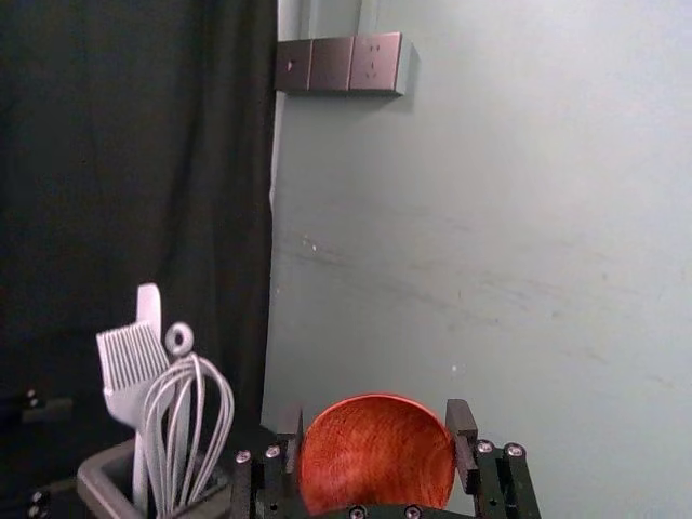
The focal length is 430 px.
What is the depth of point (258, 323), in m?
0.920
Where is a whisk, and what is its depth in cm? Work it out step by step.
Pixel: (178, 467)
Edge pixels: (143, 434), (227, 434)
Apparent size = 227 − 143 = 84 px
True size ≈ 4.5 cm
Distance from the camera = focal length × true size / apparent size = 430 × 4.5 / 84 = 23.0 cm
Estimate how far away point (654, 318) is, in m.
0.550
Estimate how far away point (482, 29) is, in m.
0.623
